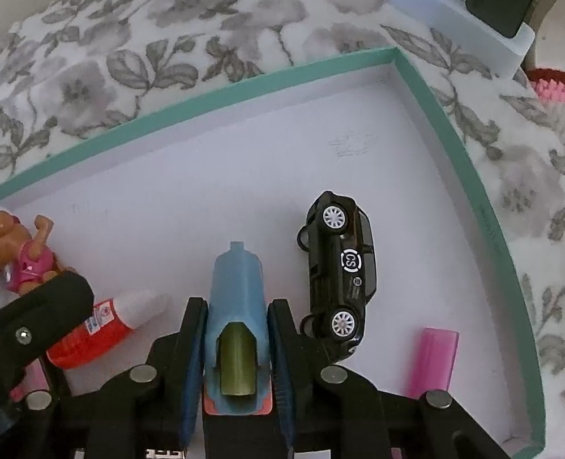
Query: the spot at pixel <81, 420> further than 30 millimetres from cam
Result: Yes
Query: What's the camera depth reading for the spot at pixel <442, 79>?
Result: Somewhere near 202 millimetres.
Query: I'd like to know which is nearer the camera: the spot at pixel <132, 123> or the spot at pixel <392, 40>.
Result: Should be the spot at pixel <132, 123>.
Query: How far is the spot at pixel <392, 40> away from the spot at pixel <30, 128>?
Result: It comes to 294 millimetres.
